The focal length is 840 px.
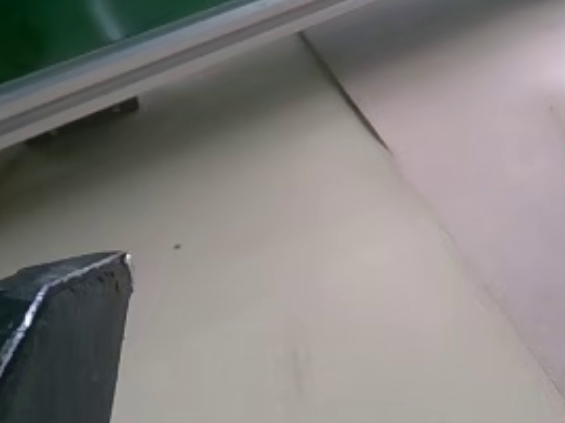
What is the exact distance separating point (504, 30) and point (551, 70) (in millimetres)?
44

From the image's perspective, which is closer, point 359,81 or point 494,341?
point 494,341

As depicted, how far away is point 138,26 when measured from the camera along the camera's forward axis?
13.74 inches

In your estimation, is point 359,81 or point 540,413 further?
point 359,81

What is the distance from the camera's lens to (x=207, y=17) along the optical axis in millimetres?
355

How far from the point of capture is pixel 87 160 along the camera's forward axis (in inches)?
15.57

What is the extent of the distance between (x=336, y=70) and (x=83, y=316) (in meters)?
0.357

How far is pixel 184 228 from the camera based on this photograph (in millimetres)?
355

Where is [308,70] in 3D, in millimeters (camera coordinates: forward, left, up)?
(435, -14, 73)

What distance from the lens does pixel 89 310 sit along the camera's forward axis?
0.293ft

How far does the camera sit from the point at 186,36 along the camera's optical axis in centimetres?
34.9

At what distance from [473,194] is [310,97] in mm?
105

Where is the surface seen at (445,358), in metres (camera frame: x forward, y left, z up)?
(0.292, -0.058, -0.053)

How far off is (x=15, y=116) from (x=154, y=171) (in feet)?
0.245

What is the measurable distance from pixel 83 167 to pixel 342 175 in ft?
0.395

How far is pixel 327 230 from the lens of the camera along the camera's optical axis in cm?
34.4

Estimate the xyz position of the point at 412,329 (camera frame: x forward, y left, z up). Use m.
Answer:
(0.303, -0.048, -0.043)

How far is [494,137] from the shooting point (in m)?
0.381

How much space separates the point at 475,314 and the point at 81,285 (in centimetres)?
24.0

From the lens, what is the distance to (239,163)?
38.2 centimetres
